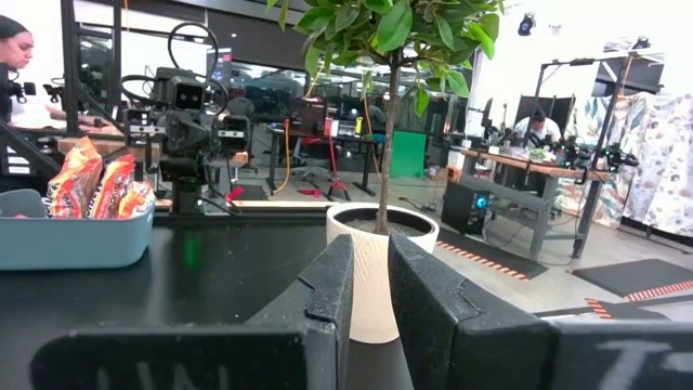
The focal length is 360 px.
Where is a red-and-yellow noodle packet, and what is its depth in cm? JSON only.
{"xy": [104, 202], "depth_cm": 50.0}
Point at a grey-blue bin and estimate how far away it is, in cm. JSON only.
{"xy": [44, 243], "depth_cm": 46.7}
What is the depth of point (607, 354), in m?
0.035
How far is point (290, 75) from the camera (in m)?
4.383
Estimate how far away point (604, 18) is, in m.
3.834
